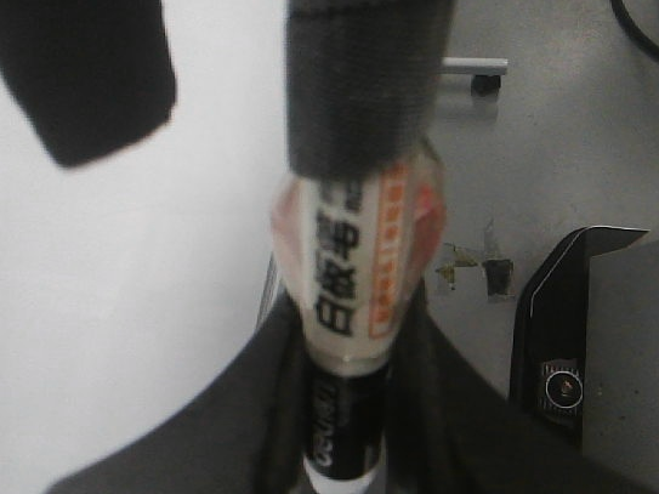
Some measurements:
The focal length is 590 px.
Give me the depth of the whiteboard marker located at (350, 305).
(1) 28.0 centimeters
(2) 18.9 centimeters
(3) 12.8 centimeters
(4) 8.6 centimeters
4
Can you tell how far the point at (600, 475) is from the camera?
(1) 3.4 centimeters
(2) 6.7 centimeters
2
Distance of the point at (248, 442) from the lens?
(1) 26.4 centimeters
(2) 13.7 centimeters
(3) 3.7 centimeters
(4) 7.1 centimeters
4
